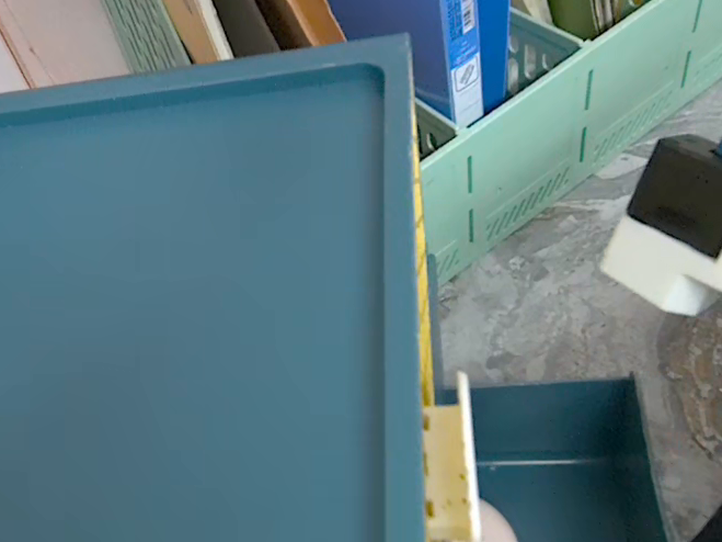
Please tell me whether point (384, 494) or point (114, 218) is farther from the camera.
Point (114, 218), by depth.
In this photo, does point (188, 147) lie less than 15 in from the point the shot was taken from?
yep
How much distance separates the camera from point (671, 334)? I need it in inches.
I'd estimate 14.9 in.
how far between point (195, 372) and point (671, 334)
I need it in inches.
Roughly 11.8 in in a straight line.
Determine the distance from point (188, 147) to point (119, 315). I need it in inches.
Best guess: 1.8 in.
Judging from the image, how far is point (153, 488) from point (384, 494)? I need it in inches.
Close to 1.5 in.
distance from camera to point (195, 372)? I need it in inches.
Approximately 5.3 in.
